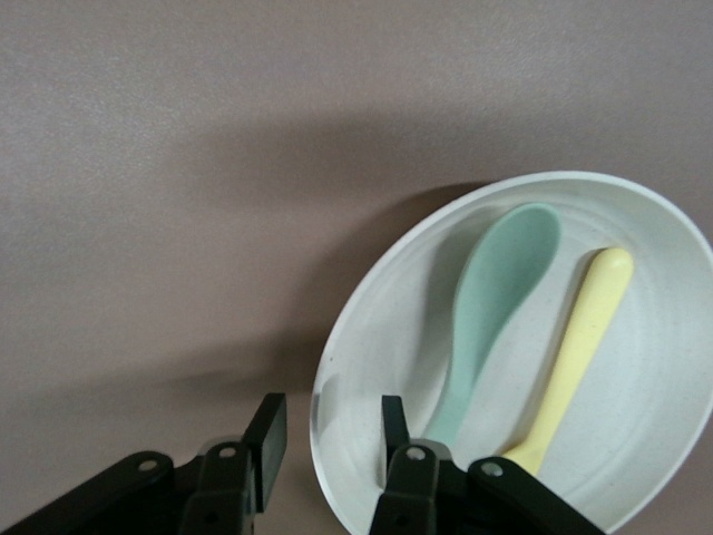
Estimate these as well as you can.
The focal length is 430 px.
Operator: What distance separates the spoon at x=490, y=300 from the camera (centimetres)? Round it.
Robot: 18 cm.
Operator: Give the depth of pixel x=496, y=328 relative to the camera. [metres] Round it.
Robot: It's roughly 0.18 m from the lens.
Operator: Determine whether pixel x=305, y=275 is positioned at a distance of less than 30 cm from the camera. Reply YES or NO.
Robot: YES
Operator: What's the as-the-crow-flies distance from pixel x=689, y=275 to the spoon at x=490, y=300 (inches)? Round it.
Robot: Around 4 in.
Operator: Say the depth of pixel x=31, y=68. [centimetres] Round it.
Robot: Pixel x=31, y=68 sits about 14 cm away.
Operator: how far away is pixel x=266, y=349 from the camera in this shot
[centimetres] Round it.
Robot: I'd say 18 cm.
